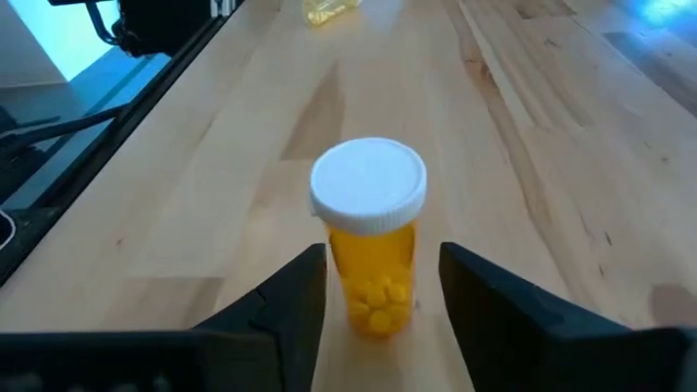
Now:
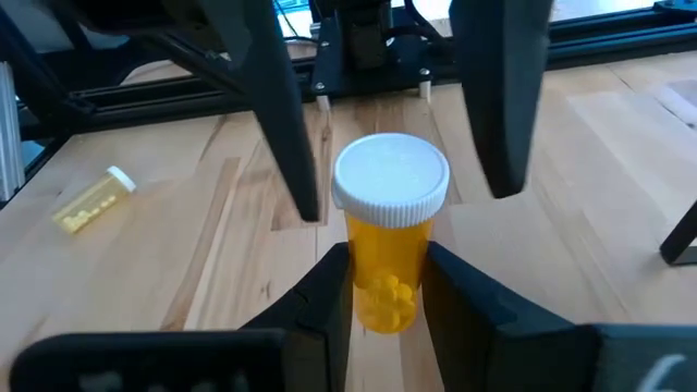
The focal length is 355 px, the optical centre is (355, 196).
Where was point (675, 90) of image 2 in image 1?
out of view
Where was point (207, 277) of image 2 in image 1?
[483, 39]
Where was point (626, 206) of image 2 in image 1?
out of view
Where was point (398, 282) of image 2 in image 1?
moved
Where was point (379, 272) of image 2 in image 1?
moved
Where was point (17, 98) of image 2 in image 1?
out of view
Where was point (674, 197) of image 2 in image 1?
out of view
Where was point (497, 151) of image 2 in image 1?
moved
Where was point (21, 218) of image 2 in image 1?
[253, 22]
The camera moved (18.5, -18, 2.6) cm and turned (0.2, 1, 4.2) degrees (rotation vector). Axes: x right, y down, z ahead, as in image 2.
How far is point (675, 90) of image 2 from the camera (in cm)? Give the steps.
Match in image 1: out of view, so can't triangulate
Estimated depth ~ 31.3 cm
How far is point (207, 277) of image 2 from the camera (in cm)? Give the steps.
Match in image 1: (483, 39)
Lens distortion: small
Without the rotation = (483, 39) rotated by (-0.2, -1, -4.2) degrees = (464, 33)
Parallax in x = 464 - 207 = 257 px
Pixels from centre = 464 - 355 = 109 px
Depth = (focal length * move right - pixels from centre * move ahead) / parallax = (355 * 18.5 - 109 * 2.6) / 257 = (6567.5 - 283.4) / 257 = 6284.1 / 257 = 24.5 cm
